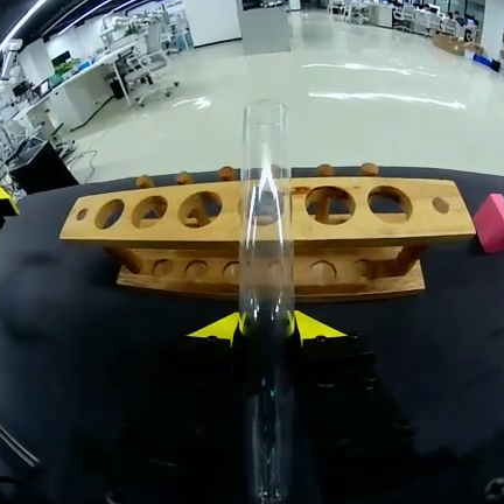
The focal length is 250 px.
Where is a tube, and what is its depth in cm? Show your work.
Position in the image: (267, 251)
Opposite edges: (239, 305), (293, 305)
Apparent size = 293 - 239 = 54 px
Actual size ≈ 2.2 cm
Depth = focal length * actual size / apparent size = 250 * 2.2 / 54 = 10.2 cm
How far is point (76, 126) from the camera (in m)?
2.466
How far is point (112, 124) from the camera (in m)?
2.205
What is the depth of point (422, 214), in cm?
9.9
